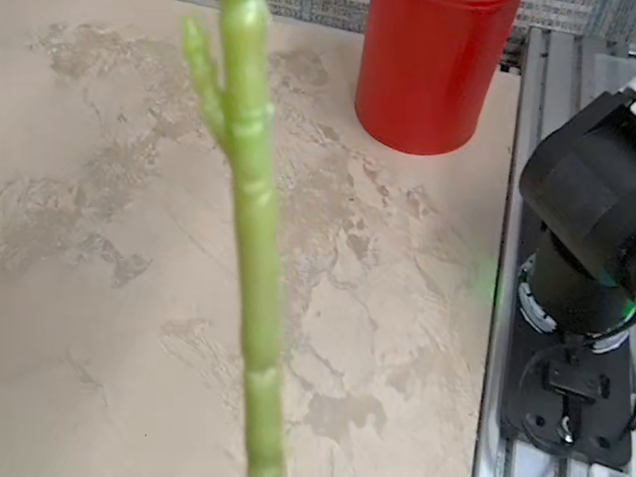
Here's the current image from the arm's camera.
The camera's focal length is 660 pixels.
- Please tell me the depth of point column 358, row 122 as seen from the camera. I need it in millimeters. Answer in a sentence.
- Point column 358, row 122 has a depth from the camera of 585mm.
- Let me know the depth of point column 431, row 311. I need it in millimeters. Answer in a sentence.
- Relative to the camera, point column 431, row 311 sits at a depth of 476mm.
- How far do you reckon point column 431, row 311 is from point column 370, row 174 (millimeters)? Answer in a sentence.
- The Euclidean distance from point column 431, row 311 to point column 370, row 174 measures 126mm.
- Can you see whether point column 444, row 172 or point column 602, row 413 is farther from the camera? Answer in a sentence.
- Given point column 444, row 172 and point column 602, row 413, the farther one from the lens is point column 444, row 172.
- If I'm looking through this camera, how far away is point column 389, row 40 (millimeters)? Answer in a sentence.
- From where the picture was taken, point column 389, row 40 is about 505mm away.
- Estimate the distance from the camera to point column 33, row 334. I need it in millimeters. Answer in a sentence.
- From the lens, point column 33, row 334 is about 439mm away.
